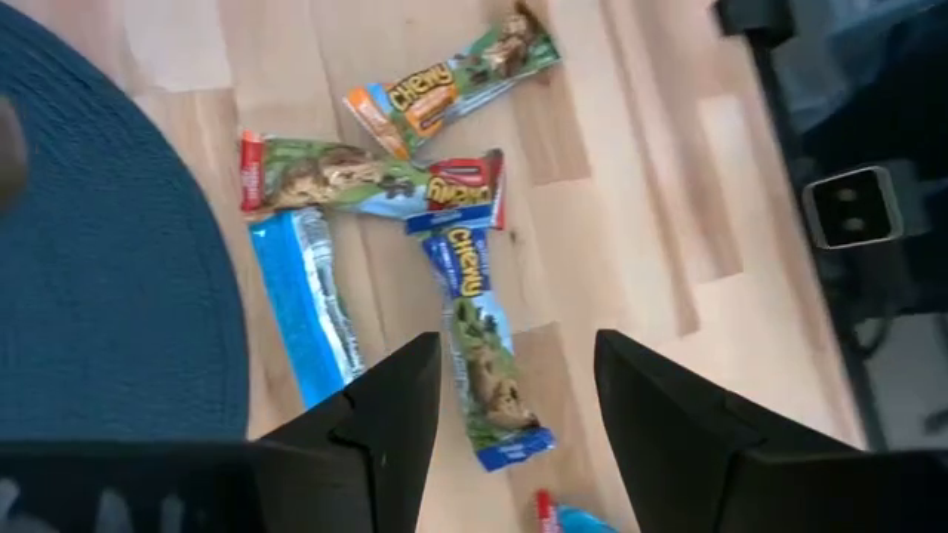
To separate the blue-ended chewy bar located at x=488, y=356 from the plain blue bar located at x=308, y=302 by inserting the gripper between them, on which side of the blue-ended chewy bar located at x=488, y=356 does it enter in the image, left or right?
a) right
b) left

b) left

Seen from in front of a backlit sign showing this photo, does the blue-ended chewy bar located at x=488, y=356 appear to the right or left of the red-ended bar located at x=334, y=171?
a) right
b) left

a) right

In a list sorted by increasing x-coordinate, would an object exactly at the image centre come before or after the plain blue bar located at x=308, y=302?
a) after
b) before

a) after

